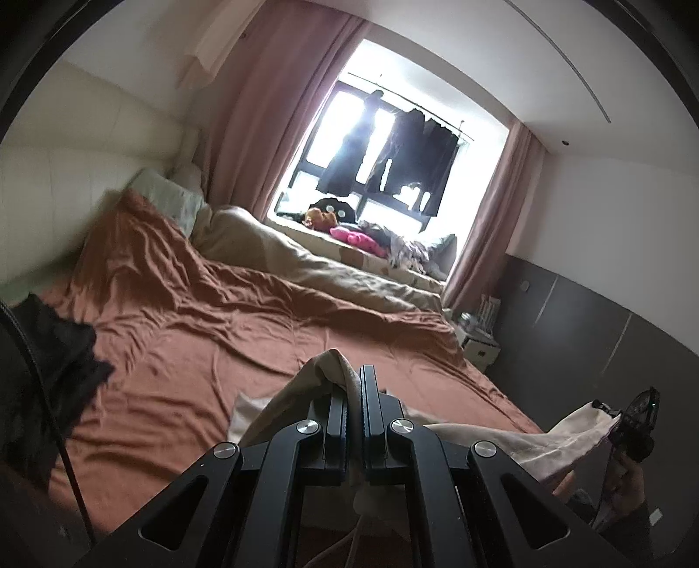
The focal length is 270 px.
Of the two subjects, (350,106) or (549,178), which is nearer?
(549,178)

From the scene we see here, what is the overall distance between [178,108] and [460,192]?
2.45 meters

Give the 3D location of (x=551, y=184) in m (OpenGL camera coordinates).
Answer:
(1.792, 1.067, -1.735)

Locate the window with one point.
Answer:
(380, 143)

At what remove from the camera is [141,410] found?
1.107 ft

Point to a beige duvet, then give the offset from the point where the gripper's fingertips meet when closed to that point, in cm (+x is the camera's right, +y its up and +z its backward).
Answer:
[327, 271], offset (-11.6, 19.4, -121.2)

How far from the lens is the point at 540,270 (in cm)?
175.4

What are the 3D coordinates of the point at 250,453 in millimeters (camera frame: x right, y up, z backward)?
(-30, -44, -67)

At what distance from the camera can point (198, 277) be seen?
0.82 metres

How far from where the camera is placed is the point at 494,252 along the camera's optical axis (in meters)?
1.99

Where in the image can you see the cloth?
[577,433]

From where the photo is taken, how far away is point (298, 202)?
2253mm

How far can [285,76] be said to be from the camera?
114.1cm

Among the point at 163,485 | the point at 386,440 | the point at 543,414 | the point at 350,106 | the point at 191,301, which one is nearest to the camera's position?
the point at 386,440

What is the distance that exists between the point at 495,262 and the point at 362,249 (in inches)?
44.25

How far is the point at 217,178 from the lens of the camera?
1.37m

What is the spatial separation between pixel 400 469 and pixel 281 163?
1.66 metres

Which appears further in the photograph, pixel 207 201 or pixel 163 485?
pixel 207 201

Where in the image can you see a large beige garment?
(306,375)

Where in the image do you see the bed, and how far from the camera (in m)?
[196,350], 0.580 m

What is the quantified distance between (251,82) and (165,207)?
3.154 ft

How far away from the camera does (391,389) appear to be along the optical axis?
2.587 ft
